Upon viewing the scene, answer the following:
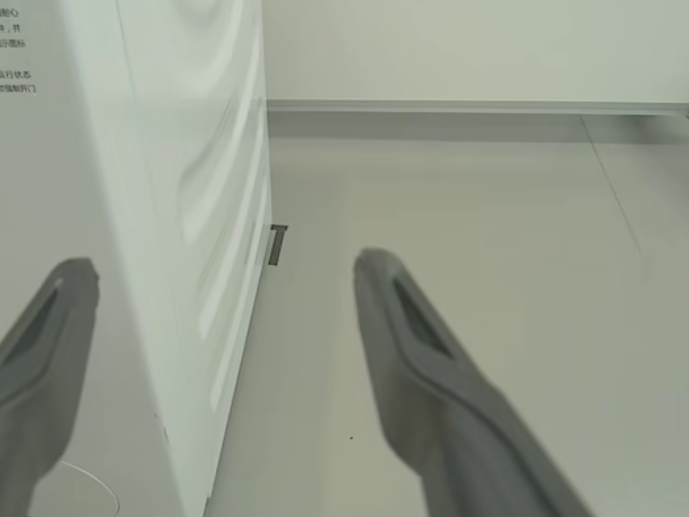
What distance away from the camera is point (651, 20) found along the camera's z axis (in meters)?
0.84

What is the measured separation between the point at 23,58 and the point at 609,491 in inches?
22.64

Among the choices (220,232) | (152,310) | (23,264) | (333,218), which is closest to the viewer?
(23,264)

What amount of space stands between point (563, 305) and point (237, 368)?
0.36 m

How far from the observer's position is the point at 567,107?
0.92 metres

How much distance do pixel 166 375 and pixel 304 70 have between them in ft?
1.89

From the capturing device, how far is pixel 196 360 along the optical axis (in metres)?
0.47

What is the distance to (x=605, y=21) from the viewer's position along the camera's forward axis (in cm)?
83.4

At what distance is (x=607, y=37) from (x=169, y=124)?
0.68 metres

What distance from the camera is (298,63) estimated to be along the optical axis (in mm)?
858

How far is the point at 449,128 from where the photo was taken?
1.00 m

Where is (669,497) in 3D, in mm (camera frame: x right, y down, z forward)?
(266, 196, 605)

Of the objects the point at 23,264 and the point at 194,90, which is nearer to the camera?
the point at 23,264

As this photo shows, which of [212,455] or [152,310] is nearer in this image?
[152,310]

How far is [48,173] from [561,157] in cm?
80.6

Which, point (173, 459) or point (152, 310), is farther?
point (173, 459)

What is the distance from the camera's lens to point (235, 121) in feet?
1.77

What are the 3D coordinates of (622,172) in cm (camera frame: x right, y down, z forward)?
(36.8, -11.9, 93.0)

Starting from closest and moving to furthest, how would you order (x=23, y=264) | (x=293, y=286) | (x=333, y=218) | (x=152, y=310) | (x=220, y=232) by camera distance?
(x=23, y=264) < (x=152, y=310) < (x=220, y=232) < (x=293, y=286) < (x=333, y=218)

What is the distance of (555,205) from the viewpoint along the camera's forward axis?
88.0cm

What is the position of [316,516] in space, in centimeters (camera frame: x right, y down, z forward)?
(-2.5, 21.0, 55.9)

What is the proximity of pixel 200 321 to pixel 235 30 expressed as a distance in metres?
0.24

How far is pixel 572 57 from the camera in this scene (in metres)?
0.86
